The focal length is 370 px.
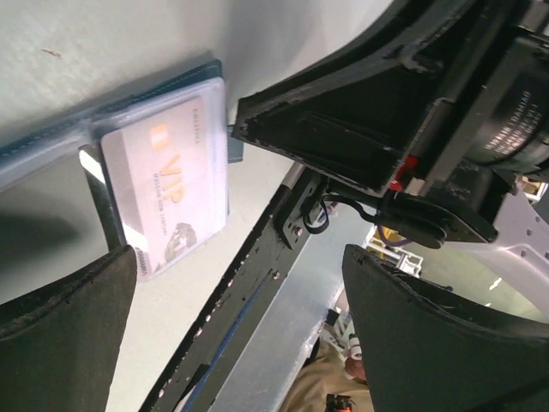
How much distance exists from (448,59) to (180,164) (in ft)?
0.417

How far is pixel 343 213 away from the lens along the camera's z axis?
1.814 ft

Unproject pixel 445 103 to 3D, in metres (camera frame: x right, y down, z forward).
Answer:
(0.076, -0.046, 0.173)

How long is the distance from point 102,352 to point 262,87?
0.180 metres

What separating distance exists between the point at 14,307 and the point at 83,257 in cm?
7.7

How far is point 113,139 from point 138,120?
0.045 ft

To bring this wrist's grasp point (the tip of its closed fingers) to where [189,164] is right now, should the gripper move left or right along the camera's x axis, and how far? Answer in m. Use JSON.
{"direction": "left", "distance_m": 0.028}

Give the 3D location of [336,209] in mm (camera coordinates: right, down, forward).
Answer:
(80, 4, 492)

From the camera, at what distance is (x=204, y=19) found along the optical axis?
0.169 m

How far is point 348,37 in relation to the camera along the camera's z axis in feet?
1.048

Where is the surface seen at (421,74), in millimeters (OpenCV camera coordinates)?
(65, -58, 169)

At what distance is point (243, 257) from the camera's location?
1.027 feet

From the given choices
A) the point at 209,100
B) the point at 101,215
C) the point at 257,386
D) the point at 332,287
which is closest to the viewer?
the point at 101,215

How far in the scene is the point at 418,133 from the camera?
174 millimetres

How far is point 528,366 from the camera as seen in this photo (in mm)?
56

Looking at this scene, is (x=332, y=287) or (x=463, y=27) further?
(x=332, y=287)

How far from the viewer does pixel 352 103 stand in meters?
0.180

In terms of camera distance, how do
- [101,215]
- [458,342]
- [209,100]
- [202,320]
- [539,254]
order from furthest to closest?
[539,254] > [202,320] > [209,100] > [101,215] > [458,342]

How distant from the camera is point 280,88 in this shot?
0.643 ft

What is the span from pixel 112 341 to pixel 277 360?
0.492 m

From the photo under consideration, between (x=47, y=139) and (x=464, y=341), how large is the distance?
136 millimetres

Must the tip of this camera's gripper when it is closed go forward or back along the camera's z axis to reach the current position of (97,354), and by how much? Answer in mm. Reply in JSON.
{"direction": "back", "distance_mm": 45}

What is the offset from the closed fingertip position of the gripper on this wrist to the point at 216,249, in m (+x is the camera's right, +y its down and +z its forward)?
(-0.028, 0.013, 0.119)

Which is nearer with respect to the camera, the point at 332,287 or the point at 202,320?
the point at 202,320

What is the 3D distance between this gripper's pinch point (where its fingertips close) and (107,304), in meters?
0.054

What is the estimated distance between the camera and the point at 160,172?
16.7 cm

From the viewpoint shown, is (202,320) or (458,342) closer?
(458,342)
